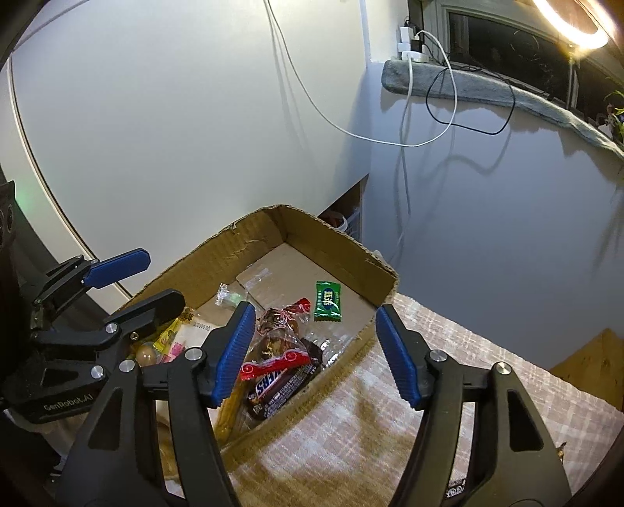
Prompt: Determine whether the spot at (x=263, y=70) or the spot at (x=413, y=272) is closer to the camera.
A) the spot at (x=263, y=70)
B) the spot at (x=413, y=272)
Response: A

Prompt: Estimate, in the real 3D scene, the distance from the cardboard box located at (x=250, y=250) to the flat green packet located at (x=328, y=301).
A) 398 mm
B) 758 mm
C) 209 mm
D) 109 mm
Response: D

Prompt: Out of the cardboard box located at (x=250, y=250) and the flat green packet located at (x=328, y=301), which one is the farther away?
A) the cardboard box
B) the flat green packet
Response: A

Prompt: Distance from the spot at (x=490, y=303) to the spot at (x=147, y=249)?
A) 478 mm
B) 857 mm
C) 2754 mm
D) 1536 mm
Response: B

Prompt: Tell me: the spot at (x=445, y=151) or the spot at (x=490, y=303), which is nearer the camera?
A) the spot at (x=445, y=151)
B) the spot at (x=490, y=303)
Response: A

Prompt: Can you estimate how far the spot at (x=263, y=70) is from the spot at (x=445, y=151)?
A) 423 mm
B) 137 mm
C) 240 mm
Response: A

